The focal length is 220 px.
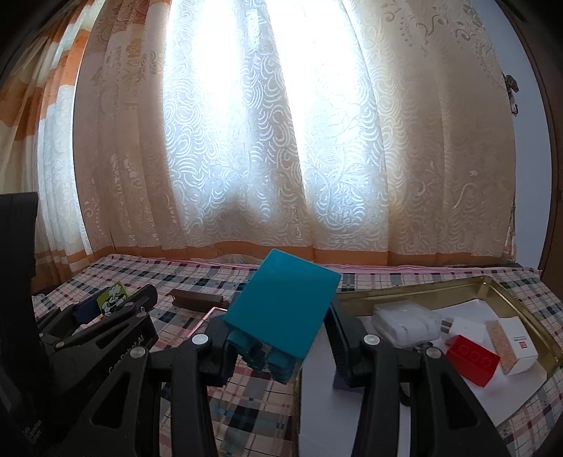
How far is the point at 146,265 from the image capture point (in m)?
0.45

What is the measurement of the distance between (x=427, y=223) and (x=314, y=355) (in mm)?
304

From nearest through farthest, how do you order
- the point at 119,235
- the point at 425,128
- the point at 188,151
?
the point at 425,128, the point at 188,151, the point at 119,235

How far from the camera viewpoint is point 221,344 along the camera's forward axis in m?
0.07

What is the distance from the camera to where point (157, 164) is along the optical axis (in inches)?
14.76

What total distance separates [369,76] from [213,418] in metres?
0.49

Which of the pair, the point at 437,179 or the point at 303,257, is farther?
the point at 303,257

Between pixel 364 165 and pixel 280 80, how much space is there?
0.652ft

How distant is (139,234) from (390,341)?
586 millimetres

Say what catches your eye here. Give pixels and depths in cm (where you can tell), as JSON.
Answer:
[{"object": "small white box", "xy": [513, 345]}, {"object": "red brick", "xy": [473, 360]}, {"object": "green brick", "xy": [112, 299], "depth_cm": 13.4}, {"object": "white charger", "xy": [404, 323], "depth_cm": 17.5}, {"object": "gold tin tray", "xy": [520, 309]}, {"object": "teal toy brick", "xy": [281, 306], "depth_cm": 7.4}]

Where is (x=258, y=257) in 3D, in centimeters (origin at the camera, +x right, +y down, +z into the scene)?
(-5.3, 3.0, 44.3)

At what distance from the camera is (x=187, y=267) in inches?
16.81

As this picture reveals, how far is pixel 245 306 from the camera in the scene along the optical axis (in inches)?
2.92

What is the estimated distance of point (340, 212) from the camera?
0.36 meters

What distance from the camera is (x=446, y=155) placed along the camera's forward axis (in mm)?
271

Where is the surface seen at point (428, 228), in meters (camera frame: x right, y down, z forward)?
(0.267, -0.026, 0.334)

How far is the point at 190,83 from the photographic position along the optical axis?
0.32 meters

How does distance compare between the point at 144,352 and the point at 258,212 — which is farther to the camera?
the point at 258,212
